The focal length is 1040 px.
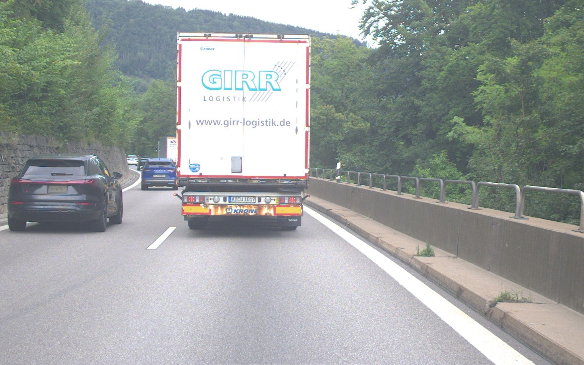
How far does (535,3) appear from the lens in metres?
49.1

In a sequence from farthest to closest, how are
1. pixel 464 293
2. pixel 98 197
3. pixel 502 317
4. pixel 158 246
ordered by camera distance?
1. pixel 98 197
2. pixel 158 246
3. pixel 464 293
4. pixel 502 317

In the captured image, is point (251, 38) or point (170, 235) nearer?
point (251, 38)

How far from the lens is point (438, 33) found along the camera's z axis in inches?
2210

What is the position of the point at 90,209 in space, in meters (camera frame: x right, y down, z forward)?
(-3.80, 0.58, 19.84)

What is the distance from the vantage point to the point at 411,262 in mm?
15692

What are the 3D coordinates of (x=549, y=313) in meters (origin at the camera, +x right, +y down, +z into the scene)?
(2.42, 1.25, 9.73)

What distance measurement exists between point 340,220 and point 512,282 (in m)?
14.6

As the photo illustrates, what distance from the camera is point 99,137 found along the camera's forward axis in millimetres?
48705

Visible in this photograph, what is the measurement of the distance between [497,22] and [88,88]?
21.4 m

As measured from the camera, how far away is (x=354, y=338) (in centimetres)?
920

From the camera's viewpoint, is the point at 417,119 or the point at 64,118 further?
the point at 417,119

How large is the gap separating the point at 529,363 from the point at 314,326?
2.34 m

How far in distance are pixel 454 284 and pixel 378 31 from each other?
51.7 m

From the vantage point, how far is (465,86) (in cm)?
5319

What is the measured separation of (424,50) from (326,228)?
35493 millimetres

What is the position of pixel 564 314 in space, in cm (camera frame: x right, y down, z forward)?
(256, 125, 972)

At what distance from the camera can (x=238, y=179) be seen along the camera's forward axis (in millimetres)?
19316

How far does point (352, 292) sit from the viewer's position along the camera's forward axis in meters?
12.3

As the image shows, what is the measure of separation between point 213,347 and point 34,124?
2516 cm

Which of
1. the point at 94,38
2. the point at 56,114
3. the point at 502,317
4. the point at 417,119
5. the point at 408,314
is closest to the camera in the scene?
the point at 502,317

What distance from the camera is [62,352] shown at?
8339mm
